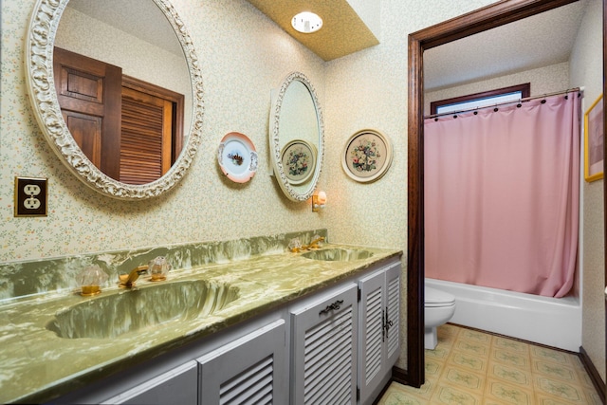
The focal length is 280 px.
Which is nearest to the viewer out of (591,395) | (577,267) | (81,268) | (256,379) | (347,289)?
(256,379)

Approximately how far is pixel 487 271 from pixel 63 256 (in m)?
3.18

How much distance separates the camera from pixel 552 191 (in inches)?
97.1

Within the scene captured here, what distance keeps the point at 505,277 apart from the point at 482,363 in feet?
3.24

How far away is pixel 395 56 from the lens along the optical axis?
195cm

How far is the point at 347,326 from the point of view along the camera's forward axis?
4.28ft

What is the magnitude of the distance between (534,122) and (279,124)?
2372 mm

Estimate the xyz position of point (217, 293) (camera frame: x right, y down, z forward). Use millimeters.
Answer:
(-324, 344, 1066)

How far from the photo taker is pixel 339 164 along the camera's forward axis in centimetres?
221

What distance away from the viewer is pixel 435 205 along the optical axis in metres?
3.03

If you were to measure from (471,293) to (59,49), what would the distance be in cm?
324

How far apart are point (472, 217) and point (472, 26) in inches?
70.4

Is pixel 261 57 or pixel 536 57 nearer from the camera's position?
pixel 261 57

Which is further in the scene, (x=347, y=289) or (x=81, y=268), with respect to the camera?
(x=347, y=289)

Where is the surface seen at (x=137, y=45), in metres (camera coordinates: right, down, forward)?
(-0.66, -0.63, 1.13)

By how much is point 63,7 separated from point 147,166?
57 centimetres

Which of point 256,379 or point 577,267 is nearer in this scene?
point 256,379

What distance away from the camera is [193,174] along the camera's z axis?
53.1 inches

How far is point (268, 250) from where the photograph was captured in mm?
1730

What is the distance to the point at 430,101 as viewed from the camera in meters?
3.61

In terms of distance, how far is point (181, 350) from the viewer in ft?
2.18

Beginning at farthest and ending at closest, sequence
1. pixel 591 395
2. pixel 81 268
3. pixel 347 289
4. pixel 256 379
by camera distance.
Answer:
pixel 591 395, pixel 347 289, pixel 81 268, pixel 256 379

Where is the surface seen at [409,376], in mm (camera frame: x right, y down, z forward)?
(676, 1110, 1806)
